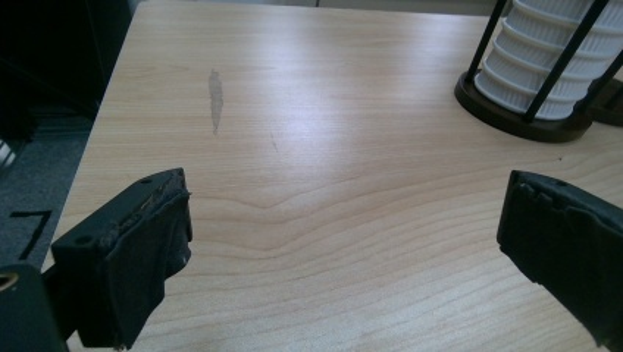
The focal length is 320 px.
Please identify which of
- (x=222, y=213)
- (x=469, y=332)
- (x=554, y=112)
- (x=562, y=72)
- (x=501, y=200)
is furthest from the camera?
(x=554, y=112)

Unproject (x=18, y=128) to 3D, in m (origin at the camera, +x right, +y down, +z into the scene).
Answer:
(-1.027, -0.166, 1.113)

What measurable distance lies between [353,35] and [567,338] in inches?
13.35

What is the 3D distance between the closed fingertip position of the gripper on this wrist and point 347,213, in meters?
0.054

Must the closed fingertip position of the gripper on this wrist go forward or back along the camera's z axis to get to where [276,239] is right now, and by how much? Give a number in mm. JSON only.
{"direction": "forward", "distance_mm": 34}

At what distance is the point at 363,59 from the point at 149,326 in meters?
0.292

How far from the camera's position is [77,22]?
39.50 inches

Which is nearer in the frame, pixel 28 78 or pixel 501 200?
pixel 501 200

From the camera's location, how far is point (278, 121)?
0.220 m

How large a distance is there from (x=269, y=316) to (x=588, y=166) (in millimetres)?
244

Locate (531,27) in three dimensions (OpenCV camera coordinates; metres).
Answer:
(0.154, -0.103, 0.220)

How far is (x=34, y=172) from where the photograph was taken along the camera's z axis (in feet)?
3.371

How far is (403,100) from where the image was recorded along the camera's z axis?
0.868 ft

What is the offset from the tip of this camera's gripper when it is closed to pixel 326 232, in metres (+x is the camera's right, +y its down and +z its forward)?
(-0.003, 0.021, 0.041)

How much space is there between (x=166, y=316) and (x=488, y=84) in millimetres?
273

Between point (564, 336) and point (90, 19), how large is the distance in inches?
51.81

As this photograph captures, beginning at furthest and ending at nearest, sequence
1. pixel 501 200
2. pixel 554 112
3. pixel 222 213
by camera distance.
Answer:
pixel 554 112 > pixel 501 200 > pixel 222 213

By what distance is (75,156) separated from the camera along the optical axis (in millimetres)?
1102

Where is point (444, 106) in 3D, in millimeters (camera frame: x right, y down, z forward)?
(113, -58, 266)

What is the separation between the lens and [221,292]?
12.5 centimetres

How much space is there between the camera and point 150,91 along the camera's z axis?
228 millimetres

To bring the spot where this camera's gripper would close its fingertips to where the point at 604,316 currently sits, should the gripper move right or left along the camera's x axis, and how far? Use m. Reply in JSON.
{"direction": "right", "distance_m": 0.044}

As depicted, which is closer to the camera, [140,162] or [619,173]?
[140,162]

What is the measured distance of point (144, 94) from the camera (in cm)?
22.5

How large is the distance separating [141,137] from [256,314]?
0.131 metres

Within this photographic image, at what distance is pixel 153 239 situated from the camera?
0.072 m

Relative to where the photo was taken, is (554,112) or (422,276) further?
(554,112)
